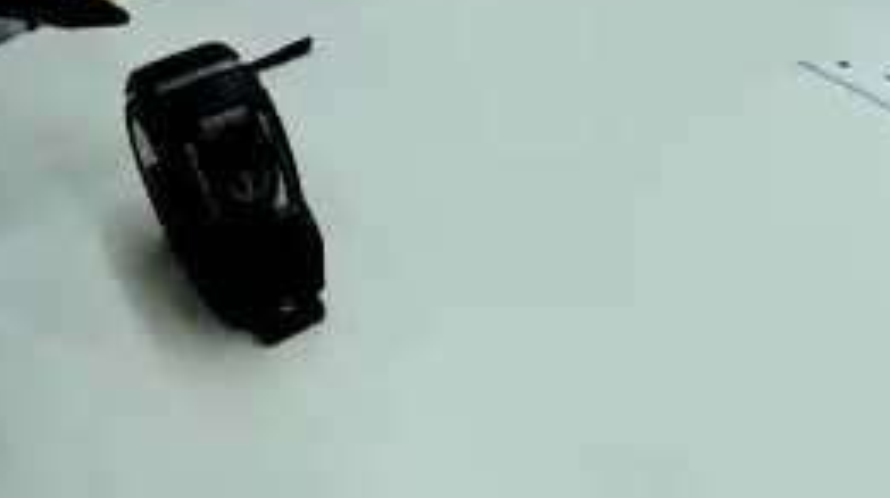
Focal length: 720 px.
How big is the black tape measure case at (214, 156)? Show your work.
True span ~ 10.7 cm
Opposite edges: (178, 52), (277, 339)
Span in pixels = sqrt((277 - 178)**2 + (339 - 52)**2) = 304 px
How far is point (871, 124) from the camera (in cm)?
35.9
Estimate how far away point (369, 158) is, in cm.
33.8
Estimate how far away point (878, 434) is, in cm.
20.3
